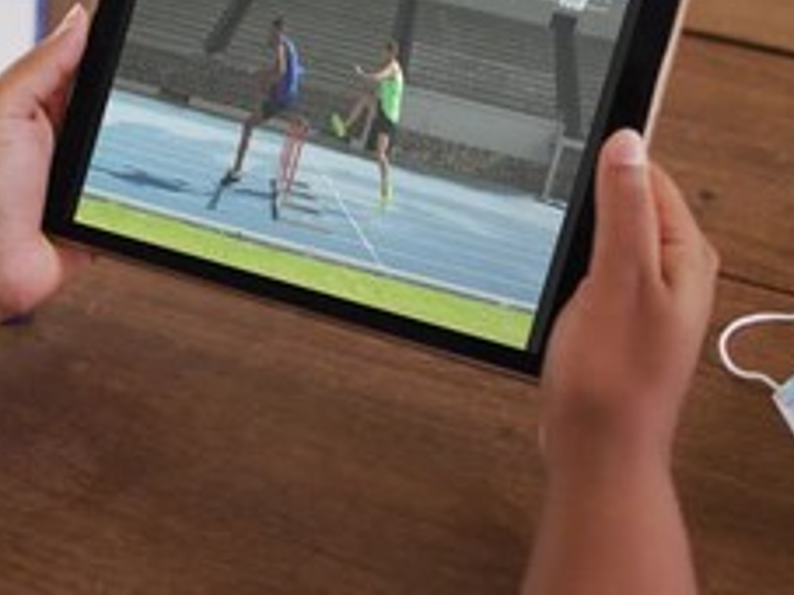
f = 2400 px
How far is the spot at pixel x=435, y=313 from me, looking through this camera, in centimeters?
104.0
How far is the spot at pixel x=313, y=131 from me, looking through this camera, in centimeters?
106.8
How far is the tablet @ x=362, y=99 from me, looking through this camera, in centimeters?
106.2
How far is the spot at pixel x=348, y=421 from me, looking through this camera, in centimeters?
105.8
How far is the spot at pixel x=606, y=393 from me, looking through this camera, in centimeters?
100.3
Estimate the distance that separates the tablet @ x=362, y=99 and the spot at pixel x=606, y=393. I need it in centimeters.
17.0
